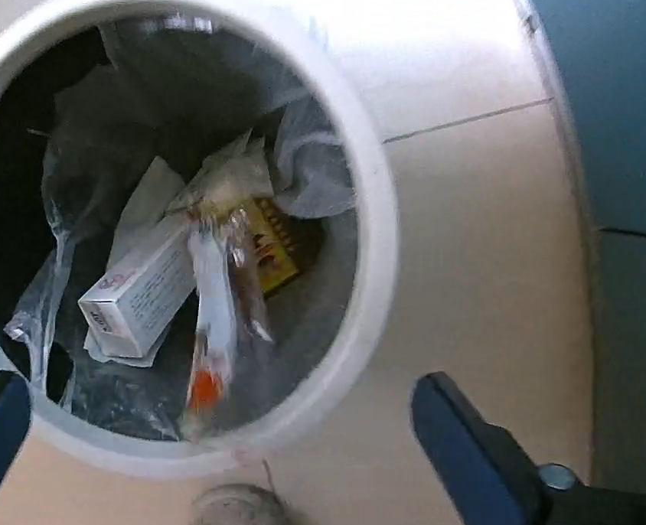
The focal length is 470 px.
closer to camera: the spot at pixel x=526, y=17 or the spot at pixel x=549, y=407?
the spot at pixel x=526, y=17
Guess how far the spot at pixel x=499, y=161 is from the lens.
0.391 m
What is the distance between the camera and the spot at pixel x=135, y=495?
0.461 m
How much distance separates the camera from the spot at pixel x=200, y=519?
0.459 m
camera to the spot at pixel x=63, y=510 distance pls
0.473 m
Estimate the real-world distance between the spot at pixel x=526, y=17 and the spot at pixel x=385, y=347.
0.326 m
